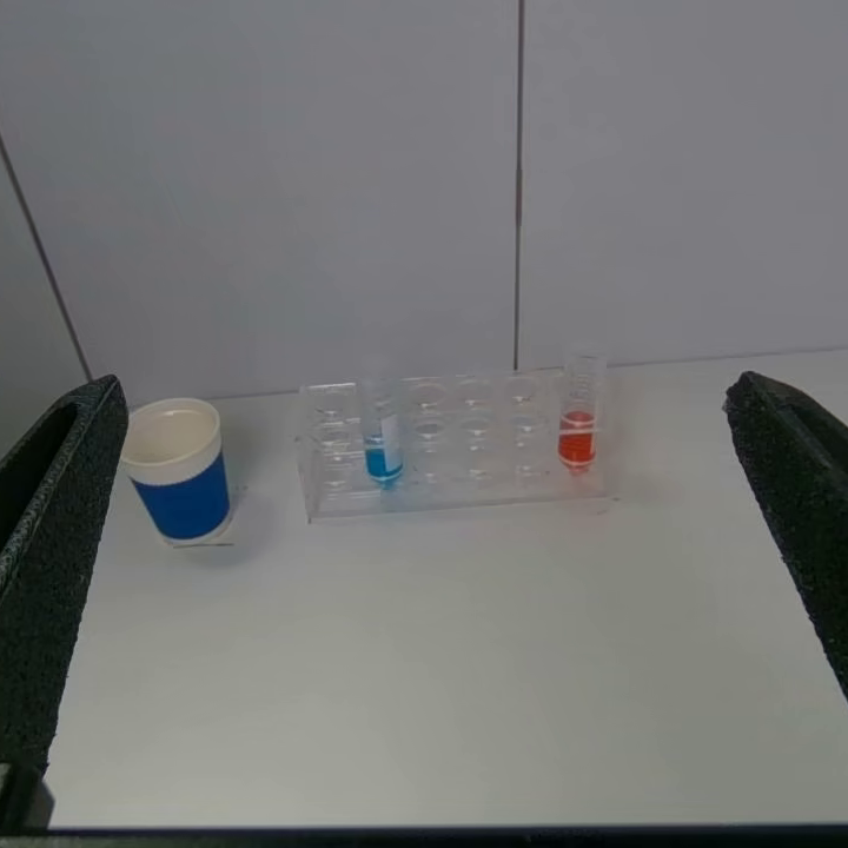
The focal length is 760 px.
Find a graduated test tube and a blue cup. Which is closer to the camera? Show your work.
Graduated test tube: at (582, 366), depth ≈ 68.5 cm
Blue cup: at (173, 439), depth ≈ 56.2 cm
Compare the depths: 56.2 < 68.5
Answer: blue cup
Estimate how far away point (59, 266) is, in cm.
67.8
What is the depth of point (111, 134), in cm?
59.7
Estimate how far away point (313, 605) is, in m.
0.520
